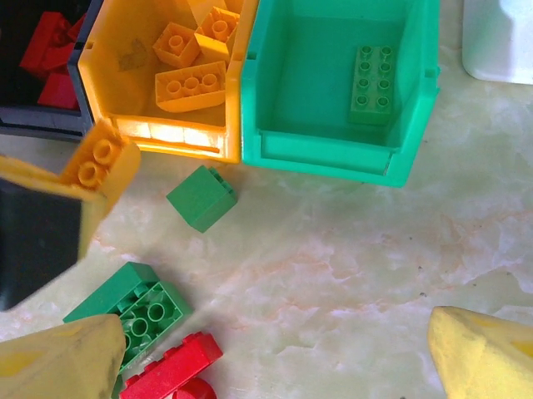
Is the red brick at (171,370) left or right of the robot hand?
left
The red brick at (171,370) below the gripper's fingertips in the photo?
yes
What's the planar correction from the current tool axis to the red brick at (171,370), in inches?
left 2.6in; down 4.7in
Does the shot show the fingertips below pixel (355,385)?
no
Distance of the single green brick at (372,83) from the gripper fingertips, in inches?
9.0in
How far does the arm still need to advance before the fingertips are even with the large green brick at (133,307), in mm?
114mm
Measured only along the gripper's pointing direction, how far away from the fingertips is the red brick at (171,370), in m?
0.078m
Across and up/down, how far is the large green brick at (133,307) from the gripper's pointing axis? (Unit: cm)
left 10.2cm; down 10.1cm
